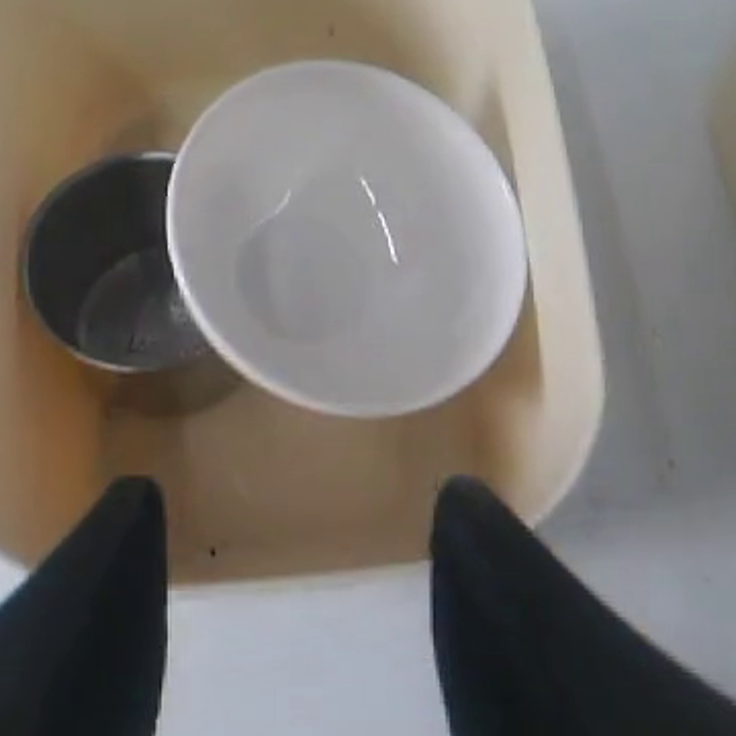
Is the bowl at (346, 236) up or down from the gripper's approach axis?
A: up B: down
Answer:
B
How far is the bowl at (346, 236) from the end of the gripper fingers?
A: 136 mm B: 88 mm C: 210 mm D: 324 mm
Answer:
C
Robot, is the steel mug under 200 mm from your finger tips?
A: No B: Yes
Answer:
A
